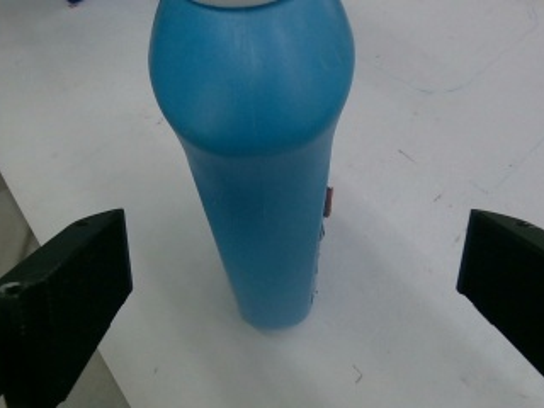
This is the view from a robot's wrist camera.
### Distance of point 225,238 from the lens?
Options: 45.9 centimeters | 23.7 centimeters | 12.3 centimeters
12.3 centimeters

### Find the depth of point 373,305.
Options: 32.8 centimeters | 76.5 centimeters | 50.1 centimeters | 21.5 centimeters
21.5 centimeters

### How far does the camera sit from point 441,89?
Options: 15.6 centimeters | 119.5 centimeters | 60.7 centimeters | 30.8 centimeters
30.8 centimeters

### distance camera point 189,383
Options: 10.1 centimeters | 19.6 centimeters
19.6 centimeters

### In three-dimensional space, how far apart are point 67,189 and point 441,89?
Options: 16.7 centimeters | 56.0 centimeters | 30.6 centimeters
30.6 centimeters

### For this image, determine the depth of point 398,60.
Options: 51.5 centimeters | 33.1 centimeters
33.1 centimeters

### If you stretched a string from point 189,383 straight to point 225,238, how long would it be?
Options: 11.5 centimeters | 5.4 centimeters
11.5 centimeters

